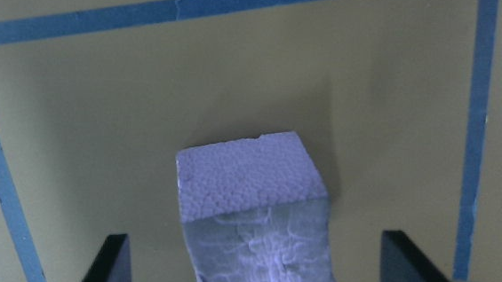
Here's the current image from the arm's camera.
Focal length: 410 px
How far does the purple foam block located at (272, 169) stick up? ~2.1 inches
